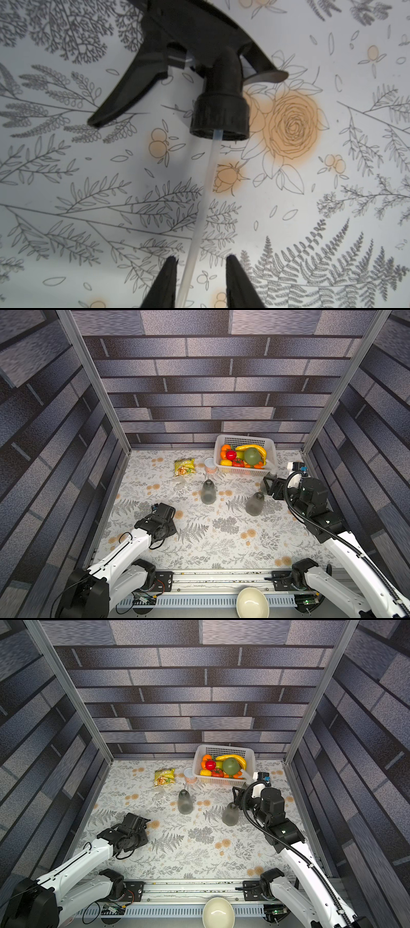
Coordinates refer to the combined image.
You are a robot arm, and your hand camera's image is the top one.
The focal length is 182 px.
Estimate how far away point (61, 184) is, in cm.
9.9
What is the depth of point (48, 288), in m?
0.104
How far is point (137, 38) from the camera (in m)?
0.099
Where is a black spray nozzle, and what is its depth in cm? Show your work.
Position in the image: (219, 112)
Edge pixels: (219, 55), (219, 130)
Size in pixels = 130 - 55 = 75 px
True size ≈ 3.6 cm
Depth = focal length · true size / size in pixels = 182 · 3.6 / 75 = 8.7 cm
